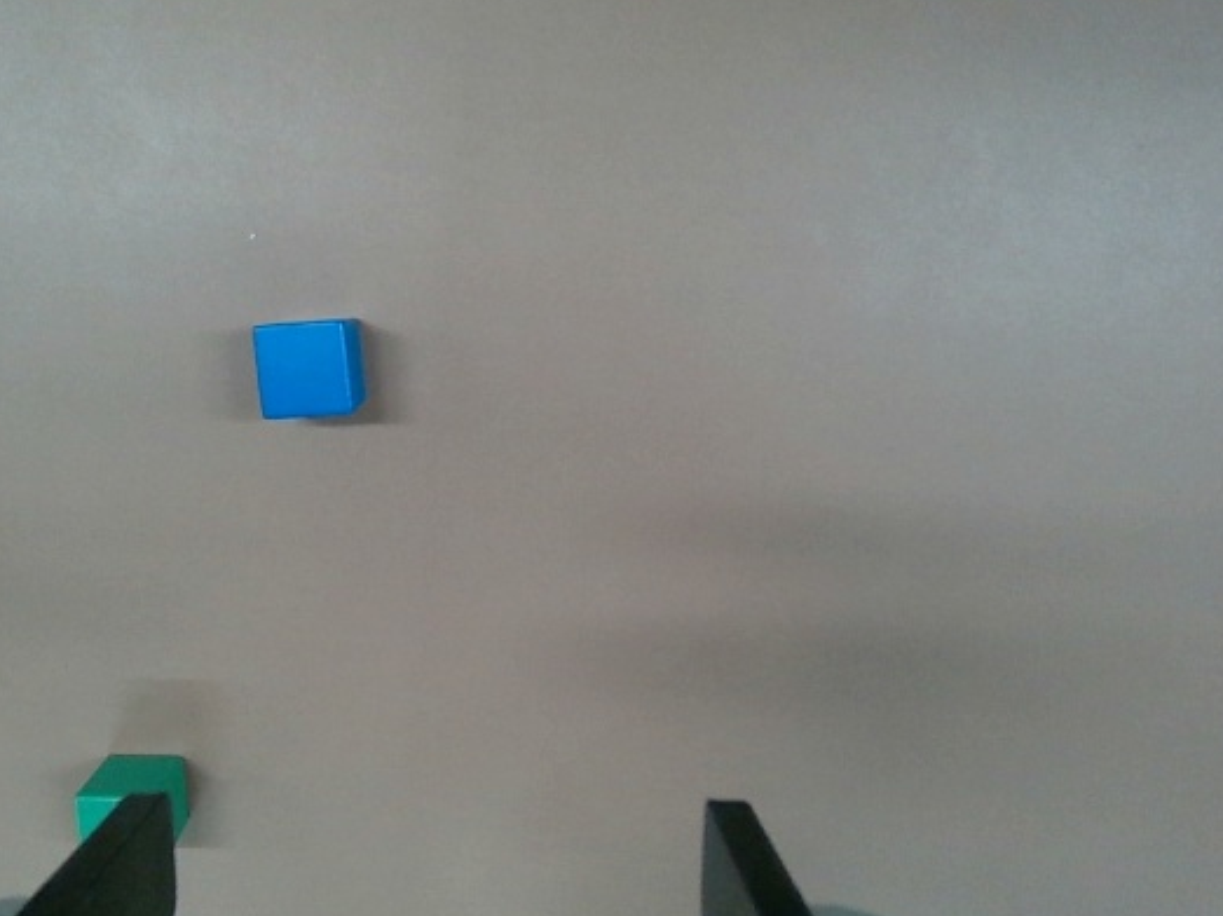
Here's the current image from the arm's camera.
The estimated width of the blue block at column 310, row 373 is 5.5 cm.
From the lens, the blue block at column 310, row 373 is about 48.6 cm away.
